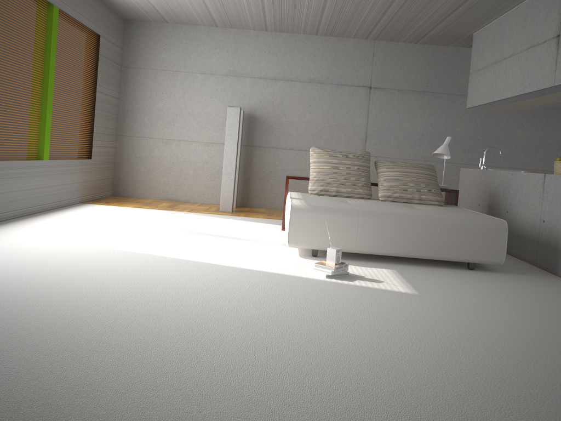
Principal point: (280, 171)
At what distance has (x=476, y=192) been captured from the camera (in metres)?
7.05

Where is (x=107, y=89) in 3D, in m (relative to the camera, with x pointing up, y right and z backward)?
(1.36, -2.87, -8.03)

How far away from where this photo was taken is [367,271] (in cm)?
434

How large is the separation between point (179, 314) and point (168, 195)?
606 cm

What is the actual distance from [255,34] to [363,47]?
1.94m

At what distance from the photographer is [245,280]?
368 centimetres

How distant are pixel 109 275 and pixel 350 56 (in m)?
6.31

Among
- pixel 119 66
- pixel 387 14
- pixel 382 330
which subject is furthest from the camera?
pixel 119 66

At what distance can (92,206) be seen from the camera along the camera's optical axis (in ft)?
23.1

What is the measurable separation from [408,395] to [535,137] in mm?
7848

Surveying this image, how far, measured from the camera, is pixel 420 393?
82.4 inches

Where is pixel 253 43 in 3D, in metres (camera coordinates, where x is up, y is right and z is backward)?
(2.28, -0.47, -8.61)

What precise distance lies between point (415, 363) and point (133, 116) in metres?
7.33

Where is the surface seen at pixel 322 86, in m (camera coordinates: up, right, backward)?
(1.51, 0.76, -8.63)

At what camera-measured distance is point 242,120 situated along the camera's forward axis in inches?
329

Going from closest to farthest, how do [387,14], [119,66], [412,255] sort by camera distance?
[412,255], [387,14], [119,66]

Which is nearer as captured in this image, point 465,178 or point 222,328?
point 222,328

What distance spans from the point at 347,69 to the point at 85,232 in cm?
539

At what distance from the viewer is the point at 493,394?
2.14 metres

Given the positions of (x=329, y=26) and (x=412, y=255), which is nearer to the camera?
(x=412, y=255)

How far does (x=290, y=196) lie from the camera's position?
5.47 metres

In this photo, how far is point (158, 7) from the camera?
302 inches

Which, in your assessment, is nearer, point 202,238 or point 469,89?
point 202,238
